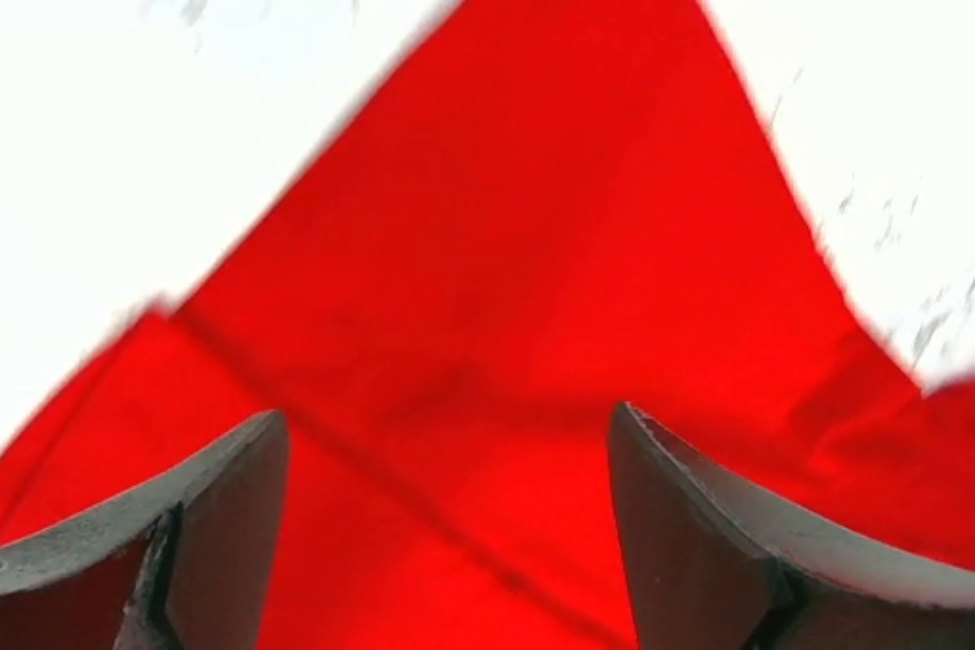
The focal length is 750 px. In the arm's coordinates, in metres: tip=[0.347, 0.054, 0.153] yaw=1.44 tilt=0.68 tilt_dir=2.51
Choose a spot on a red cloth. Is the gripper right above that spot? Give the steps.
Red cloth: pixel (553, 228)
Going straight down, the gripper lands at: (309, 283)
Offset right in the picture ≈ 0.101 m
Offset up in the picture ≈ 0.014 m
Picture right, in the arm's axes = (cos(yaw), sin(yaw)) = (cos(1.44), sin(1.44)) = (0.130, 0.991)
Picture up, in the arm's axes = (-sin(yaw), cos(yaw)) = (-0.991, 0.130)
Move = offset right × picture right + offset up × picture up = 0.101 × (0.130, 0.991) + 0.014 × (-0.991, 0.130) = (-0.001, 0.102) m
Target = tip + move = (0.347, 0.054) + (-0.001, 0.102) = (0.346, 0.156) m
Length of the move = √((-0.001)² + 0.102²) = 0.102 m
Lined up (within 0.02 m)? 0.102 ≥ 0.02, so no
